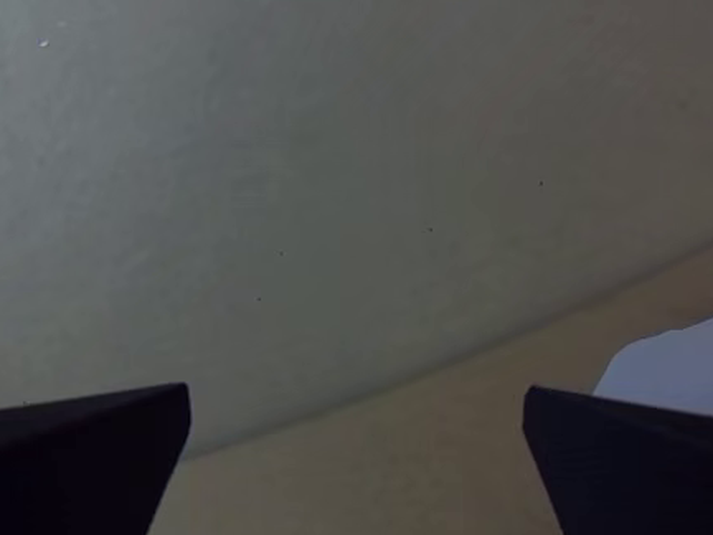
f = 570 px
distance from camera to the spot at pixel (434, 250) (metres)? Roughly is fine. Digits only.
0.60
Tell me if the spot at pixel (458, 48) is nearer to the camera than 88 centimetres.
Yes.
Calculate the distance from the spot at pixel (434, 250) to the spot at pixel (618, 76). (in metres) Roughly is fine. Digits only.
0.32
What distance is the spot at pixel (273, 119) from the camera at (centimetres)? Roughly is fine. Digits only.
55
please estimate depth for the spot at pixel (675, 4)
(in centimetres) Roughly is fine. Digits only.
62
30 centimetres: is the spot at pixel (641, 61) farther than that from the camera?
Yes.
